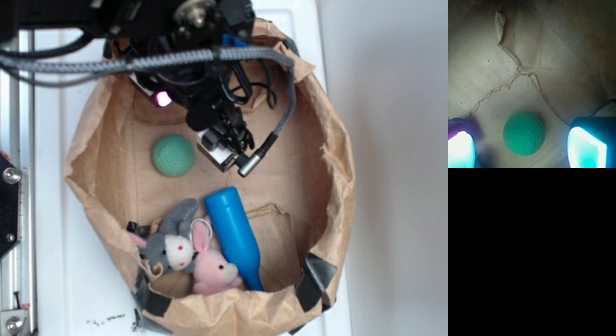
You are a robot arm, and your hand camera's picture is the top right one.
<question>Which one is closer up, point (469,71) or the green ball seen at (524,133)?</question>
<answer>the green ball seen at (524,133)</answer>
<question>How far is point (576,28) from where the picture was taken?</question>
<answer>13.5 cm</answer>
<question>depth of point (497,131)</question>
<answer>14.6 cm</answer>
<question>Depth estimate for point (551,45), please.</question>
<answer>14.4 cm</answer>
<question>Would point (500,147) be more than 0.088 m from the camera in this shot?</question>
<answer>yes</answer>
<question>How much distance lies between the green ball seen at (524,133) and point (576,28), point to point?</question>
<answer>11.3 cm</answer>
